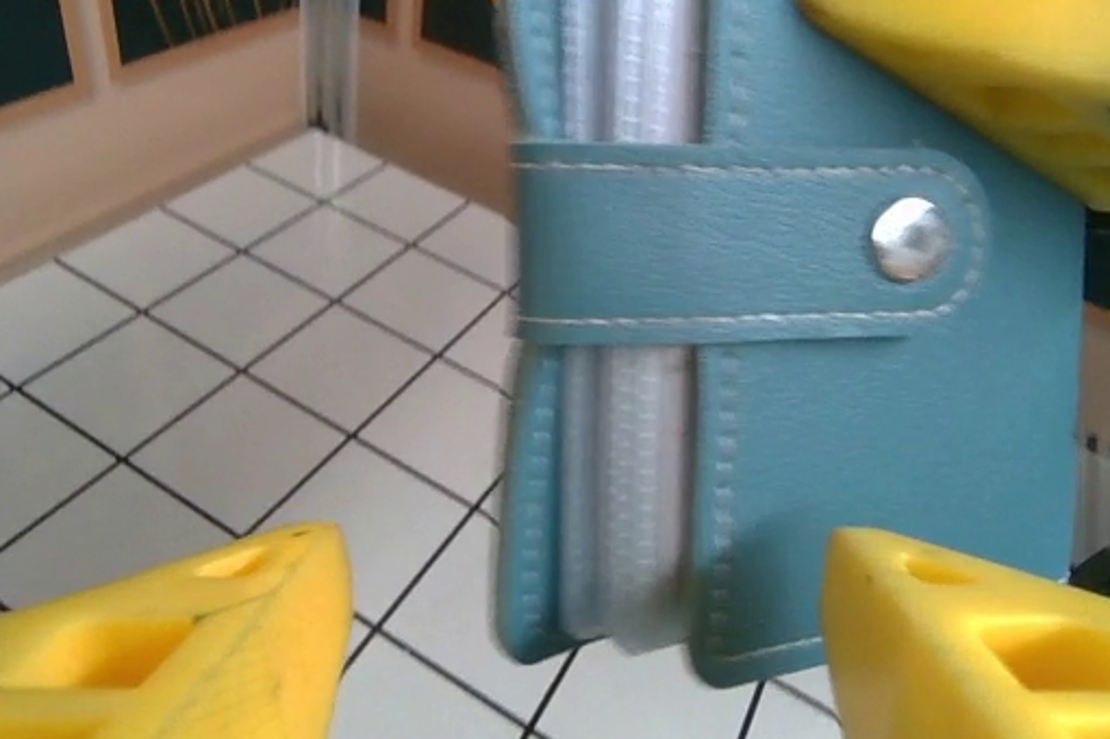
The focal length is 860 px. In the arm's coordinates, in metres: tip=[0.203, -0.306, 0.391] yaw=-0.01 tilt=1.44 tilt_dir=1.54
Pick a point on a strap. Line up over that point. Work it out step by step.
Strap: at (752, 238)
Where the gripper would land: (573, 611)
Gap right in the picture ≈ 0.013 m
Gap up in the picture ≈ 0.020 m
Picture right, in the arm's axes = (cos(yaw), sin(yaw)) = (cos(-0.01), sin(-0.01)) = (1.000, -0.010)
Picture up, in the arm's axes = (-sin(yaw), cos(yaw)) = (0.010, 1.000)
Move = gap right · picture right + gap up · picture up = 0.013 · (1.000, -0.010) + 0.020 · (0.010, 1.000) = (0.013, 0.020) m
New position = tip + move = (0.203, -0.306) + (0.013, 0.020) = (0.216, -0.286) m
Length of the move = √(0.013² + 0.020²) = 0.024 m
Lined up already (within 0.02 m)? 0.024 ≥ 0.02, so no
